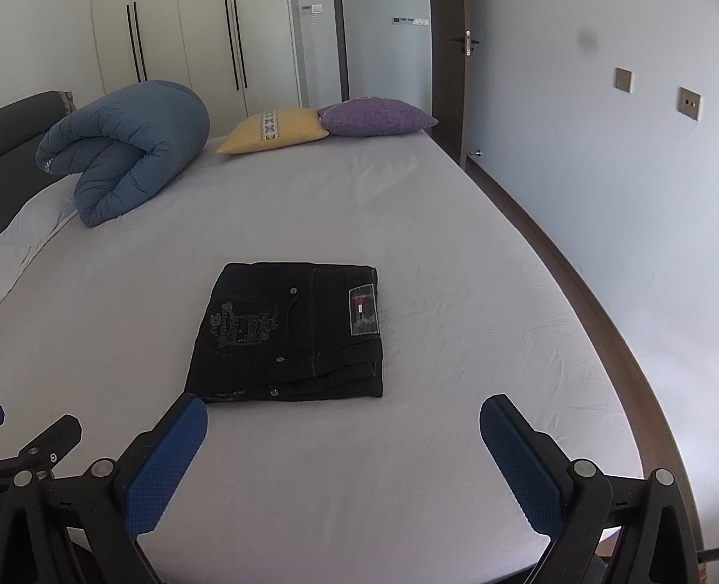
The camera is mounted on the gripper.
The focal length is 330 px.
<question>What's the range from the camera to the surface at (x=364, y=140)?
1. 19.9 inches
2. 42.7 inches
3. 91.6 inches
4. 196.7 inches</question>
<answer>2</answer>
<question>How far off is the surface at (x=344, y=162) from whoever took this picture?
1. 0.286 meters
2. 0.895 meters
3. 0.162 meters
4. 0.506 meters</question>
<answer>2</answer>
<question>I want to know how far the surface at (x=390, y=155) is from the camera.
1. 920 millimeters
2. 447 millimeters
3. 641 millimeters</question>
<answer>1</answer>
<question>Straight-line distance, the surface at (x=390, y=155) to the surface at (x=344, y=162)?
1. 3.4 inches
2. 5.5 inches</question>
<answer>2</answer>
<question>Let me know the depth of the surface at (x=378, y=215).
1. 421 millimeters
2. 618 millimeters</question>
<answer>2</answer>
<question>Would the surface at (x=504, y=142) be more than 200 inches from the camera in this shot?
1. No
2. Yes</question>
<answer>1</answer>
